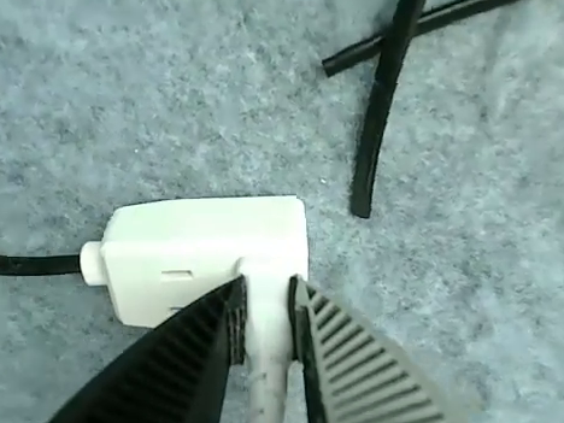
Which one is deeper in the image, the white outlet socket block @ (199, 252) or the spot at pixel (257, 393)?
Answer:
white outlet socket block @ (199, 252)
Give me the depth of the white two-prong plug @ (268, 353). Give it in m. Number only.
Answer:
0.129
what is distance of the spot at pixel (344, 375) to the camera
Give it in m. Number only.
Answer:
0.098
